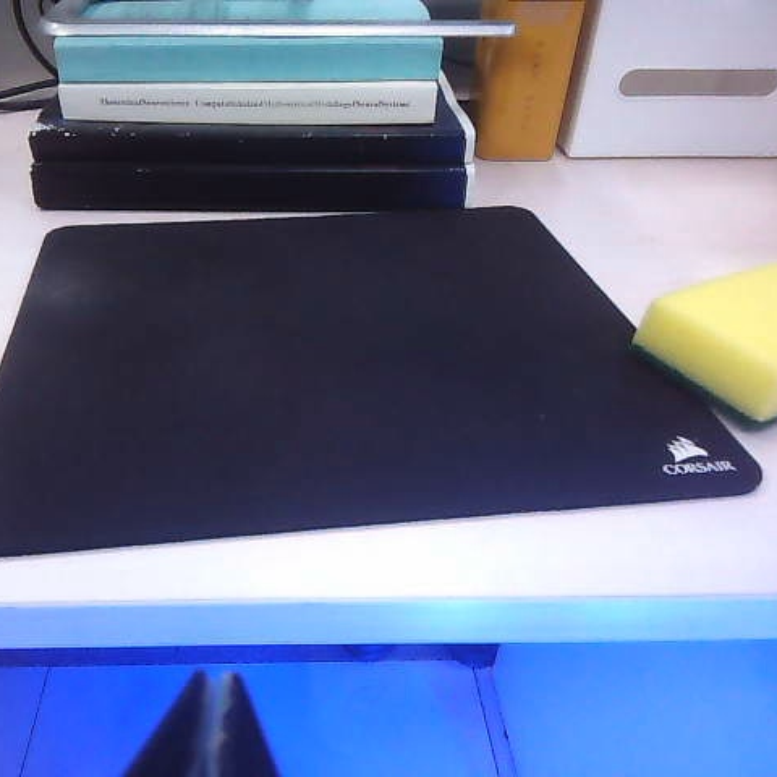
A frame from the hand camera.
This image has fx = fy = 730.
Question: How far does the yellow block at (722,332) sit from the gripper fingertips? (in inches)
Answer: Approximately 12.1 inches

